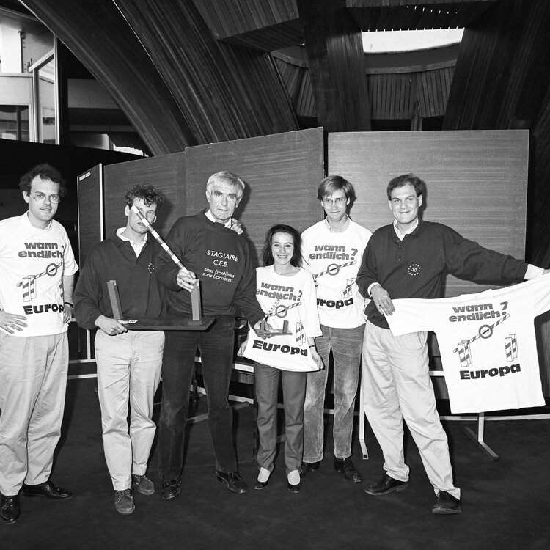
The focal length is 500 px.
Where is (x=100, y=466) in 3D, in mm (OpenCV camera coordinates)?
(-1103, 1215, 3169)

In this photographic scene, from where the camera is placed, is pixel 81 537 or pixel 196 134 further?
pixel 196 134

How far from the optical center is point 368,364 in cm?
281

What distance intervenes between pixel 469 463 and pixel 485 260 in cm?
143

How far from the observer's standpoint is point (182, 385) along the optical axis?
2.66 m

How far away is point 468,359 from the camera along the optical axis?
2.70 metres

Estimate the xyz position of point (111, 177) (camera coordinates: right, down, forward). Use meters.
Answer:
(-1.85, -1.10, 5.70)

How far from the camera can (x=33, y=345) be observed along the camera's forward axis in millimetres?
2519

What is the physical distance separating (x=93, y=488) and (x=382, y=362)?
1.79 metres

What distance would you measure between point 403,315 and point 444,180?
5.21ft

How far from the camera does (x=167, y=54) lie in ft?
20.9

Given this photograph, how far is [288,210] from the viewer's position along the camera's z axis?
393 centimetres

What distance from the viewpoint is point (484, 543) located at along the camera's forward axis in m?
2.27

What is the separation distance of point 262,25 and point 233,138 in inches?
57.7

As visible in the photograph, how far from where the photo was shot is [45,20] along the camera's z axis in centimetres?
686

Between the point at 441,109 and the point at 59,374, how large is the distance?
13.6 meters

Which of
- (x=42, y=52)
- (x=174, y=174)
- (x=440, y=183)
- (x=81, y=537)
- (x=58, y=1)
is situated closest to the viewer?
(x=81, y=537)

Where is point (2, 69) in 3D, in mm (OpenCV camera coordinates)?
(-5734, -4328, 10642)

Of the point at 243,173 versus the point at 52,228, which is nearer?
the point at 52,228

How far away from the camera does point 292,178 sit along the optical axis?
386cm

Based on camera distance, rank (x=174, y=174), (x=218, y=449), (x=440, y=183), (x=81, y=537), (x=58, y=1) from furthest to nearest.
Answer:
1. (x=58, y=1)
2. (x=174, y=174)
3. (x=440, y=183)
4. (x=218, y=449)
5. (x=81, y=537)

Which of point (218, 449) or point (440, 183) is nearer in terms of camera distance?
point (218, 449)

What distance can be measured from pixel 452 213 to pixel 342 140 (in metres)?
0.99
